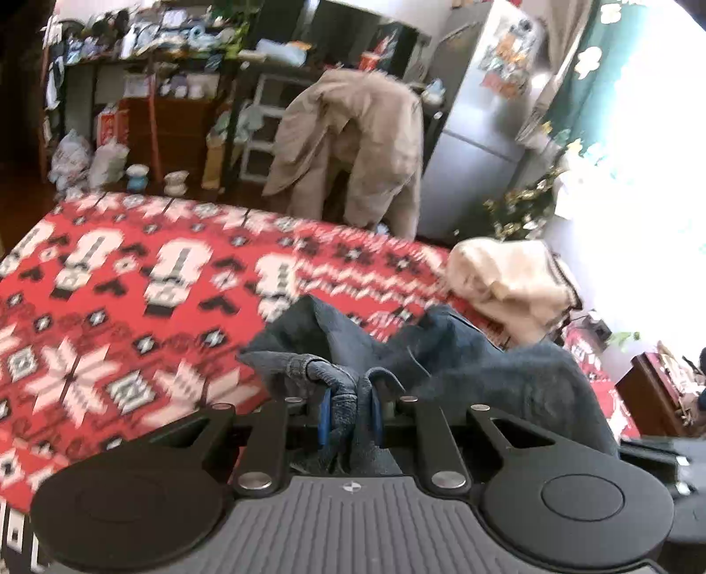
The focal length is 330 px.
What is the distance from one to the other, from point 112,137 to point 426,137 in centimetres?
167.5

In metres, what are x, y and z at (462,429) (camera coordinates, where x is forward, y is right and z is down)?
(0.087, 0.032, 0.035)

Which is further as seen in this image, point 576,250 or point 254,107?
point 254,107

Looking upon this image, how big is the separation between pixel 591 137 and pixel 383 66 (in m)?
1.225

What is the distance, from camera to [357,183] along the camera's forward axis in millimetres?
1055

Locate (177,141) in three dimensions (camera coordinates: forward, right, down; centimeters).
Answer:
(133.4, -88.7, -83.8)

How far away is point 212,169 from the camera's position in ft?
4.771

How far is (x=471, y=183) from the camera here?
1.557 metres

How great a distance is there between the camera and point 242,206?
1.486m

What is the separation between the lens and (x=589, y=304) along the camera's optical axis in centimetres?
111.4

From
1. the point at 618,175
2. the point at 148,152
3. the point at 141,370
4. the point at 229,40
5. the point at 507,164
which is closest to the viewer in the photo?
the point at 141,370

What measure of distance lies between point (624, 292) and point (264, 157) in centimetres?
189.2

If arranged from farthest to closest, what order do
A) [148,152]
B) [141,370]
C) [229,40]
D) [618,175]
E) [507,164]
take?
[507,164] > [148,152] > [229,40] > [618,175] > [141,370]

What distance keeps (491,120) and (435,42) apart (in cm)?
70.3

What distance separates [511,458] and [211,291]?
337mm

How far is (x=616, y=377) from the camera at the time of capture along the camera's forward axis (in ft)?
2.942

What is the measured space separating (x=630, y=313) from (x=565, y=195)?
0.587 meters

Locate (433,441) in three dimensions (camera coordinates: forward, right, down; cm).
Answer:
(7.4, 2.0, 3.3)

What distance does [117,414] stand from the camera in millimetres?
200

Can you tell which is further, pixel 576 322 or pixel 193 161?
pixel 193 161

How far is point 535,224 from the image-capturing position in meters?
1.364

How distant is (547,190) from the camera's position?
1271 millimetres
